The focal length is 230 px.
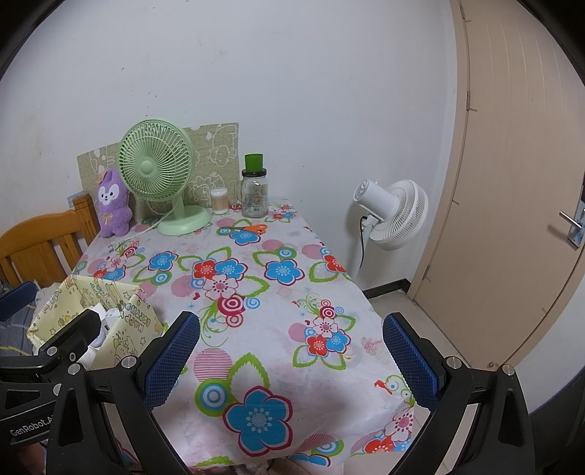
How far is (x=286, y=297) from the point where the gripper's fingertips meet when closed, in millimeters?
282

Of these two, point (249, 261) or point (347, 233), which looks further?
point (347, 233)

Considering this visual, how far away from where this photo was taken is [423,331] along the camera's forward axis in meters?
1.172

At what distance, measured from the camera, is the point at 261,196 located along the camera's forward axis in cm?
65.0

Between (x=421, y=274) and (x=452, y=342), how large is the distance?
1.677ft

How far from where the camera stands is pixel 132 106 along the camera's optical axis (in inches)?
18.62

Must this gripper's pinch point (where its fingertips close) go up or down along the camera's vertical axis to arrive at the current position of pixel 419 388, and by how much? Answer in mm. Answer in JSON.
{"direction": "down", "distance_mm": 18}

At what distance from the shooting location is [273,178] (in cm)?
77.7

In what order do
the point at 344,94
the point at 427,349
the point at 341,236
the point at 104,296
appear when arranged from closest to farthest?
the point at 427,349, the point at 104,296, the point at 344,94, the point at 341,236

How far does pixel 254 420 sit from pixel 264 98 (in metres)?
0.811

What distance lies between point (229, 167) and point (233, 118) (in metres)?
0.171

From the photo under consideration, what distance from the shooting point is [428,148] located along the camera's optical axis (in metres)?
0.898

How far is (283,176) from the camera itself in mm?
787

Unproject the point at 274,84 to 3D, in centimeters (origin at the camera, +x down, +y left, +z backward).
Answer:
(-54.7, 5.4, -59.2)

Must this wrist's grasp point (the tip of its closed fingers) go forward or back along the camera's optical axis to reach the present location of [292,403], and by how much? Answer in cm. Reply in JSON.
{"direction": "forward", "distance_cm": 11.2}

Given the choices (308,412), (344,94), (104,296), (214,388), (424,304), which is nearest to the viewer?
(308,412)

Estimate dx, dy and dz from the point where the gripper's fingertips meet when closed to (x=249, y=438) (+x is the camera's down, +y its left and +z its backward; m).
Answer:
(0.188, 0.050, -0.066)

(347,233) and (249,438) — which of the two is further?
(347,233)

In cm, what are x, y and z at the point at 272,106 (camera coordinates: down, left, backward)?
(-47.7, 5.9, -63.6)

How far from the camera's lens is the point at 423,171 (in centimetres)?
96.5

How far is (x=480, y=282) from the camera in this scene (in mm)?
871

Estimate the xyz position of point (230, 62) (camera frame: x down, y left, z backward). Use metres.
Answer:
(-0.594, 0.191, -0.508)

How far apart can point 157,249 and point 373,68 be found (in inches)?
38.94

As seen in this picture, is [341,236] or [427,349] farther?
[341,236]

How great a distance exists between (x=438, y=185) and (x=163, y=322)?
1333mm

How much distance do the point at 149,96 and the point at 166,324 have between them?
0.672 meters

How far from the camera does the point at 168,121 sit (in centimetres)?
39.6
